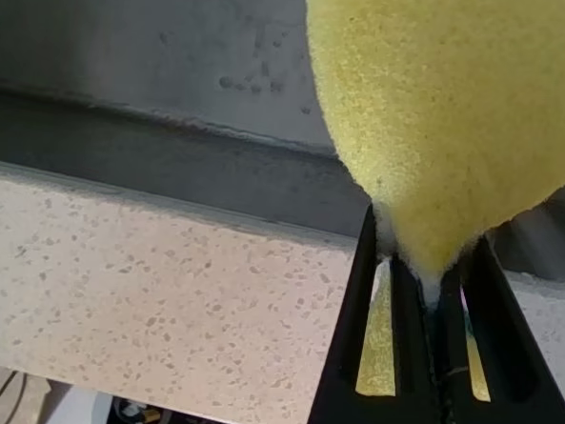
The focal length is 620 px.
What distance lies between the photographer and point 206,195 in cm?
32.0

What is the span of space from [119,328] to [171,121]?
0.713ft

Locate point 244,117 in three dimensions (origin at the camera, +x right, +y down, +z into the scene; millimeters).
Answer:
(-27, -71, 474)

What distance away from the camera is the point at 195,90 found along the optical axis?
1.581 feet

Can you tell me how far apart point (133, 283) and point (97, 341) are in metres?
0.038

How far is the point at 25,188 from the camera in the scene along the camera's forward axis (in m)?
0.316

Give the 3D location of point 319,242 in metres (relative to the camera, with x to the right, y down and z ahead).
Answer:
(0.018, 0.014, 0.284)

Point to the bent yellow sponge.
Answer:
[463,73]

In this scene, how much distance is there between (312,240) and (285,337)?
4.9cm

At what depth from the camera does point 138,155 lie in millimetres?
387

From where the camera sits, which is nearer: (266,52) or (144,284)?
(144,284)

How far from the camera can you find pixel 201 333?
0.305 m

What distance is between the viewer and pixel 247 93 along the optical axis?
471 millimetres

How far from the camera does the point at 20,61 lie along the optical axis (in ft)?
1.747

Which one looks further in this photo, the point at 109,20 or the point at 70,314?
the point at 109,20

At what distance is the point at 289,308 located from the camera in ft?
0.955

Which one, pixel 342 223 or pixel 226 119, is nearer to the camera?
pixel 342 223

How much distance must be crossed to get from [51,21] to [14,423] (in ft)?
4.055
